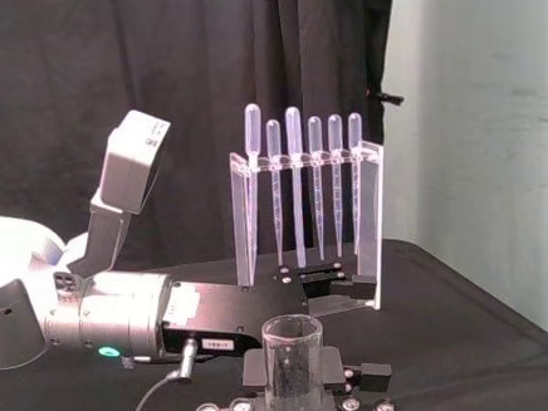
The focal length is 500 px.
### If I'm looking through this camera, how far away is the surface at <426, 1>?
Close to 114.7 centimeters.

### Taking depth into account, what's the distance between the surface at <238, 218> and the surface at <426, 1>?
It's about 88.0 centimeters.

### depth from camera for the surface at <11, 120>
About 113.5 centimeters.

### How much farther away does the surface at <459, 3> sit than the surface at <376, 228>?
About 46.2 centimeters.

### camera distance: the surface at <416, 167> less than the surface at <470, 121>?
No.

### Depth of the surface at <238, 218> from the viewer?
The camera is 53.3 centimeters from the surface at <238, 218>.

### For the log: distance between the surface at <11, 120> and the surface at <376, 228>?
That's roughly 95.3 centimeters.

